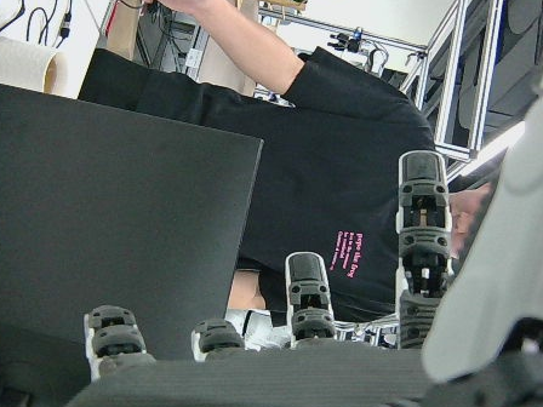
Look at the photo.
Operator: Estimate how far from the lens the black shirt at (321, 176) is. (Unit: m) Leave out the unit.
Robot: 1.165
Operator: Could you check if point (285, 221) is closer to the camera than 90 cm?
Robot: no
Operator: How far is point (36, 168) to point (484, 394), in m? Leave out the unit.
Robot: 0.491
